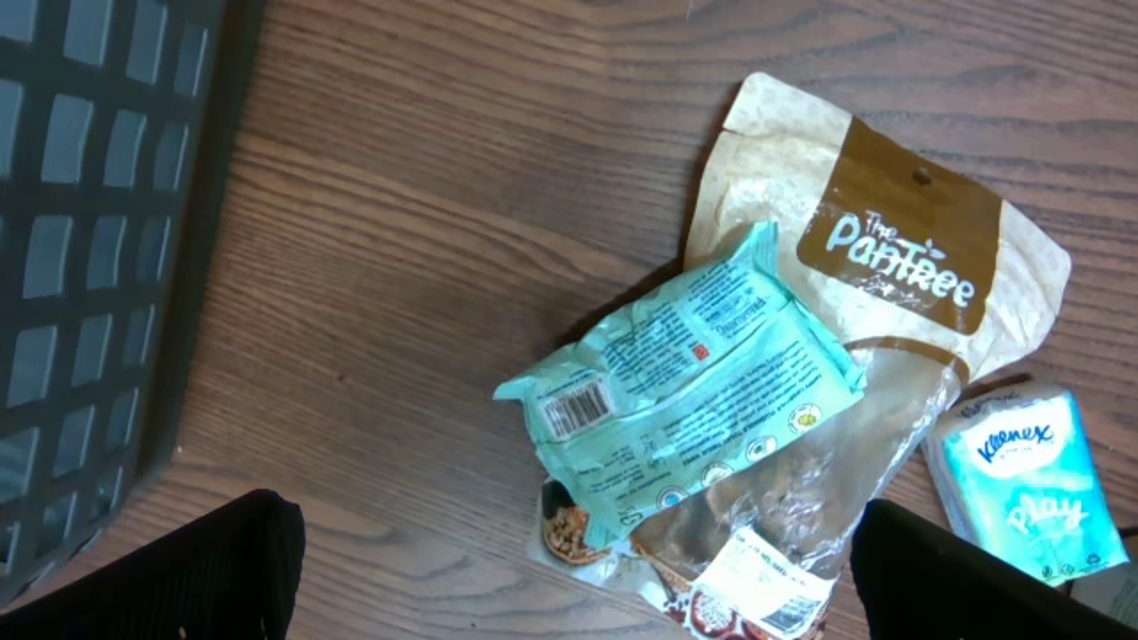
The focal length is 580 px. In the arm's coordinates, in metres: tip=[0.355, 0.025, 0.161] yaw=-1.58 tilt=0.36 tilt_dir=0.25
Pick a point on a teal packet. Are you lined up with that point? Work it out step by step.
Teal packet: at (708, 372)
Going straight down, the gripper lands at: (600, 370)
Error right in the picture ≈ 0.040 m
Error up in the picture ≈ 0.002 m
Picture right, in the arm's axes = (cos(yaw), sin(yaw)) = (cos(-1.58), sin(-1.58)) = (-0.009, -1.000)
Picture up, in the arm's axes = (-sin(yaw), cos(yaw)) = (1.000, -0.009)
Move = error right × picture right + error up × picture up = 0.040 × (-0.009, -1.000) + 0.002 × (1.000, -0.009) = (0.002, -0.040) m
Goal = tip + move = (0.355, 0.025) + (0.002, -0.040) = (0.357, -0.015) m
Distance to move = √(0.002² + (-0.040)²) = 0.040 m
Lined up (within 0.02 m)? 0.040 ≥ 0.02, so no
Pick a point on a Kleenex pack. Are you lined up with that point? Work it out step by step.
Kleenex pack: at (1005, 445)
Going straight down, the gripper lands at: (600, 370)
Error right in the picture ≈ 0.157 m
Error up in the picture ≈ -0.026 m
Picture right, in the arm's axes = (cos(yaw), sin(yaw)) = (cos(-1.58), sin(-1.58)) = (-0.009, -1.000)
Picture up, in the arm's axes = (-sin(yaw), cos(yaw)) = (1.000, -0.009)
Move = error right × picture right + error up × picture up = 0.157 × (-0.009, -1.000) + (-0.026) × (1.000, -0.009) = (-0.027, -0.157) m
Goal = tip + move = (0.355, 0.025) + (-0.027, -0.157) = (0.328, -0.132) m
Distance to move = √((-0.027)² + (-0.157)²) = 0.159 m
Lined up (within 0.02 m)? 0.159 ≥ 0.02, so no
